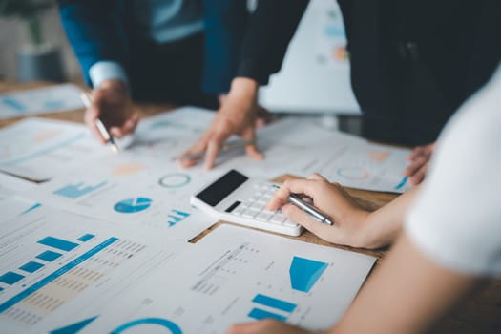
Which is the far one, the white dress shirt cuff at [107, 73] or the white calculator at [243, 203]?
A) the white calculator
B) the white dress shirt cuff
B

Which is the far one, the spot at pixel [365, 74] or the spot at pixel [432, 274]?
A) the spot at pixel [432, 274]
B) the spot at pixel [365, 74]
B

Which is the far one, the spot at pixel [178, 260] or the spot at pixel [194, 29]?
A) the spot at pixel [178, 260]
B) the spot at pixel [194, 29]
B

